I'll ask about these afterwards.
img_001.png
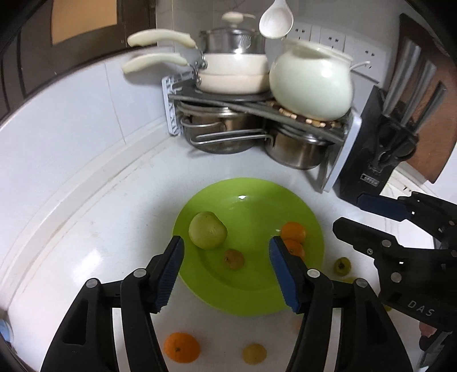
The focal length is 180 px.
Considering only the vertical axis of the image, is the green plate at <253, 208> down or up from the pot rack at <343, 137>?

down

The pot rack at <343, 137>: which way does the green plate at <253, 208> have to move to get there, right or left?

right

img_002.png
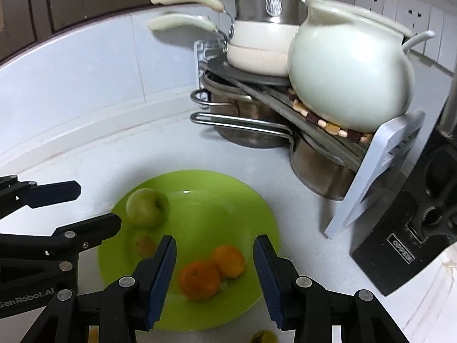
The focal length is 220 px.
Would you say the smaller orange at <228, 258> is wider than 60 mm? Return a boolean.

False

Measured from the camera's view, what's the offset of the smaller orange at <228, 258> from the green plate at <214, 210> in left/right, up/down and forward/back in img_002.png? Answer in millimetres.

right by 14 / down by 39 / back by 79

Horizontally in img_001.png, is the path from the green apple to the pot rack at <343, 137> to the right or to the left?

right

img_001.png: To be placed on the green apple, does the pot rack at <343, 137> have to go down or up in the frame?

down

